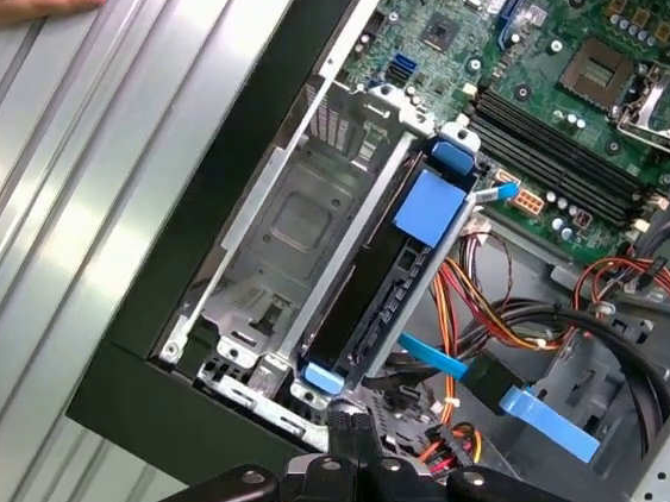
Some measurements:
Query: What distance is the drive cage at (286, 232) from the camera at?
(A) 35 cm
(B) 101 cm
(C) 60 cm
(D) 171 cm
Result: A
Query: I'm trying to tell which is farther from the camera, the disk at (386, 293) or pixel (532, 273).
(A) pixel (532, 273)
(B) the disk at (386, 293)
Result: A
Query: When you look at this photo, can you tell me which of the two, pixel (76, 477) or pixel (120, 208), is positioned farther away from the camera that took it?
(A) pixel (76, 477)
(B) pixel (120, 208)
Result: B
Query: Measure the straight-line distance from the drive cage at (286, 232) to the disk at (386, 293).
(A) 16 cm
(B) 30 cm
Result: A
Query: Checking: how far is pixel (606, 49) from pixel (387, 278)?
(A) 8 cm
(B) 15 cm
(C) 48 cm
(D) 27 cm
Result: D
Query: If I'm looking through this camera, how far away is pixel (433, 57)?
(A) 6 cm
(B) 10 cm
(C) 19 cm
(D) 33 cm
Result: D
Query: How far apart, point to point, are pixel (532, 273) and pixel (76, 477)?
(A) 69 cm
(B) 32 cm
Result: B
